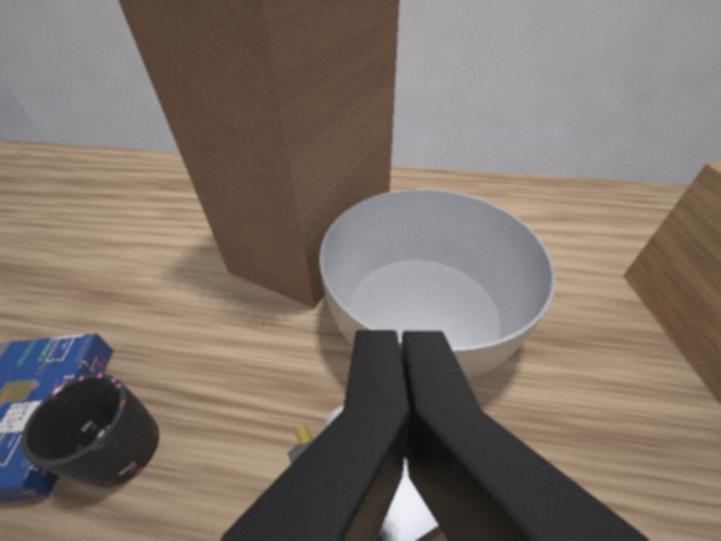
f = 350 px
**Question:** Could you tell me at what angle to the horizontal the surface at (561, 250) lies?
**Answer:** 0°

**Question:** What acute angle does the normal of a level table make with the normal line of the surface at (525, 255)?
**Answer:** 86°

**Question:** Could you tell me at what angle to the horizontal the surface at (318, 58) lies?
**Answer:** 90°

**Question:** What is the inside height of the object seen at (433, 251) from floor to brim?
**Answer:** 6.3 cm

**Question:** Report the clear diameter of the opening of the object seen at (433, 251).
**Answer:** 14.3 cm

